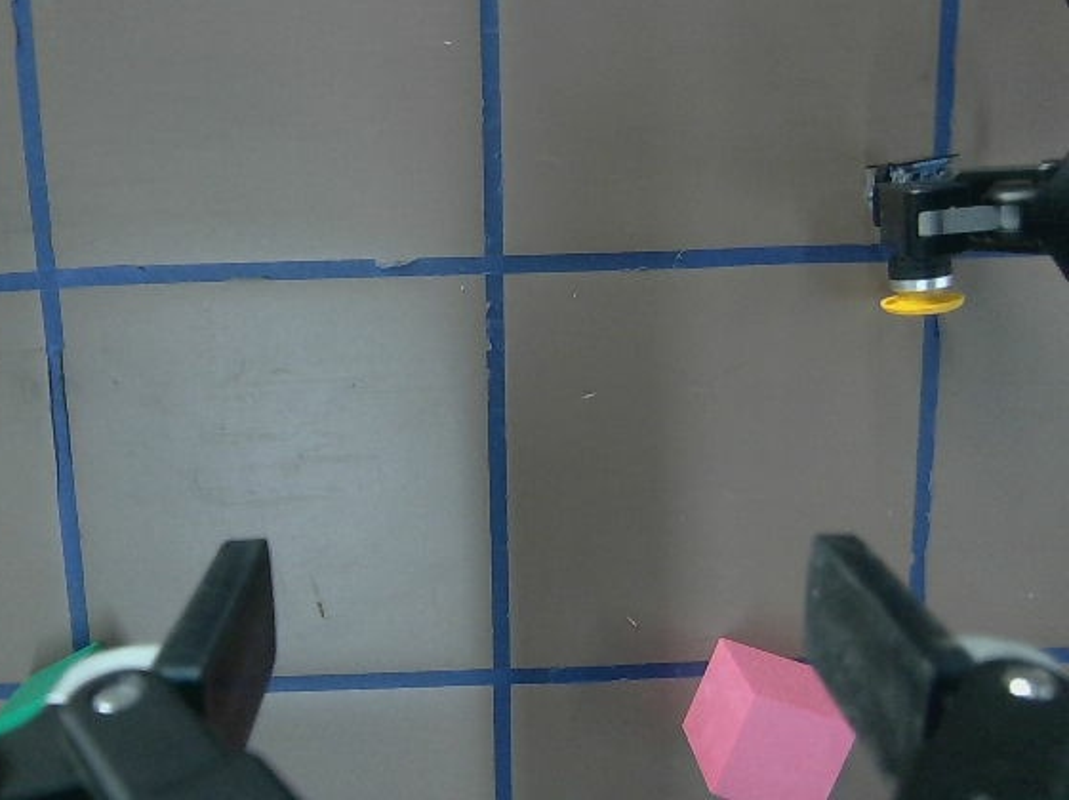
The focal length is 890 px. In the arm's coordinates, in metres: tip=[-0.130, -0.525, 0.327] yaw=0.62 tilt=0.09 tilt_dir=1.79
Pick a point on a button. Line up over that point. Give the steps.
Button: pixel (921, 288)
Spot straight below the gripper: (490, 335)
Offset right in the picture ≈ 0.214 m
Offset up in the picture ≈ 0.024 m
Picture right, in the arm's axes = (cos(yaw), sin(yaw)) = (cos(0.62), sin(0.62)) = (0.814, 0.581)
Picture up, in the arm's axes = (-sin(yaw), cos(yaw)) = (-0.581, 0.814)
Move = offset right × picture right + offset up × picture up = 0.214 × (0.814, 0.581) + 0.024 × (-0.581, 0.814) = (0.160, 0.144) m
Goal = tip + move = (-0.130, -0.525) + (0.160, 0.144) = (0.030, -0.381) m
Length of the move = √(0.160² + 0.144²) = 0.215 m
Lined up to begin with (within 0.02 m)? 0.215 ≥ 0.02, so no
